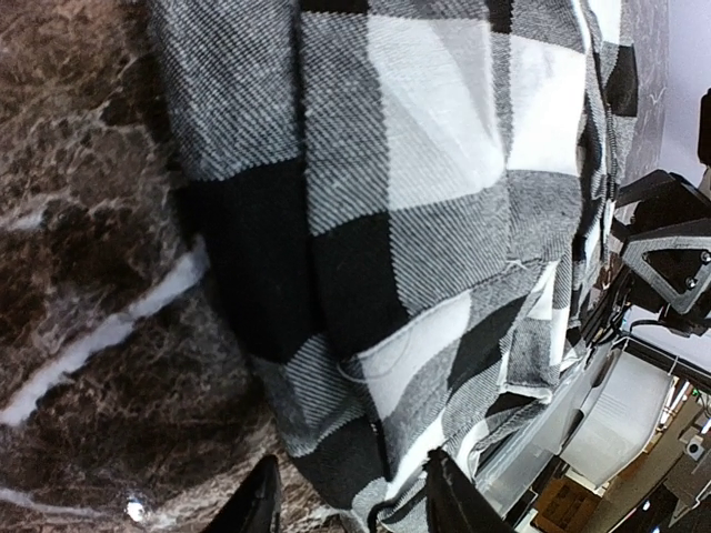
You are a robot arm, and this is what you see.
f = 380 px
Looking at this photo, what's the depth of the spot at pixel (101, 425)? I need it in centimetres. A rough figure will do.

7

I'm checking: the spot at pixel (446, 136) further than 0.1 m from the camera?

No

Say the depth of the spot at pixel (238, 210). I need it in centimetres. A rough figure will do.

6

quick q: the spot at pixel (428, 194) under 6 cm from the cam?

No

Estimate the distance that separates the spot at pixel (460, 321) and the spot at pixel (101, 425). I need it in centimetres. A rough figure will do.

9

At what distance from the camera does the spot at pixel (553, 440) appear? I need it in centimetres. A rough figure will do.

55

